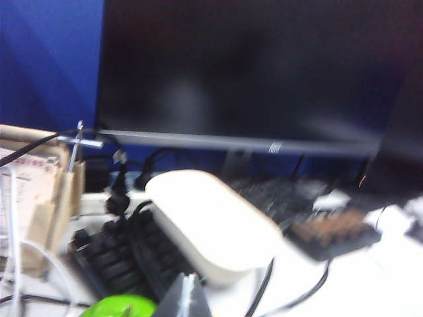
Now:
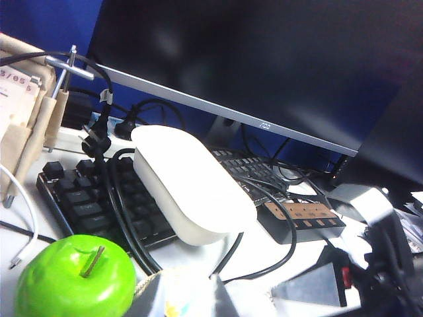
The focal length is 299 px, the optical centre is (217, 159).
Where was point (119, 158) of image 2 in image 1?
[140, 213]
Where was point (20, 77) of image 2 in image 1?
[37, 161]
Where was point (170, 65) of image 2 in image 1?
[171, 116]
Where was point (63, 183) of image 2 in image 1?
[91, 248]
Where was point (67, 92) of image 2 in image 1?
[82, 162]
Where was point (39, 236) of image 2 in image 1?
[75, 305]
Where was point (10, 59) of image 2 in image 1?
[27, 148]
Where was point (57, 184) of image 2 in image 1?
[87, 250]
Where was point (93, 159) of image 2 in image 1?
[116, 218]
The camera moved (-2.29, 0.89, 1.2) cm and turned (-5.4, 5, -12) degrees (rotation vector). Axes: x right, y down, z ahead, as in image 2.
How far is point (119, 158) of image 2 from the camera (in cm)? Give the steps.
In image 1: (140, 213)
Lens distortion: small
With the camera's turn undone = (140, 213) rotated by (5.4, -5, 12) degrees = (106, 165)
Parallax in x = 106 − 119 = -13 px
Pixels from centre = 106 − 217 = -111 px
Depth = (focal length × move right − pixels from centre × move ahead) / parallax = (299 × (-2.29) − (-111) × 1.2) / (-13) = (-684.71 − (-133.2)) / (-13) = -551.51 / (-13) = 42.4 cm
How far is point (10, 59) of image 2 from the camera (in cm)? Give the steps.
In image 1: (27, 148)
Lens distortion: small
With the camera's turn undone = (27, 148) rotated by (5.4, -5, 12) degrees = (-5, 73)
Parallax in x = -5 − 10 = -15 px
Pixels from centre = -5 − 217 = -222 px
Depth = (focal length × move right − pixels from centre × move ahead) / parallax = (299 × (-2.29) − (-222) × 1.2) / (-15) = (-684.71 − (-266.4)) / (-15) = -418.31 / (-15) = 27.9 cm
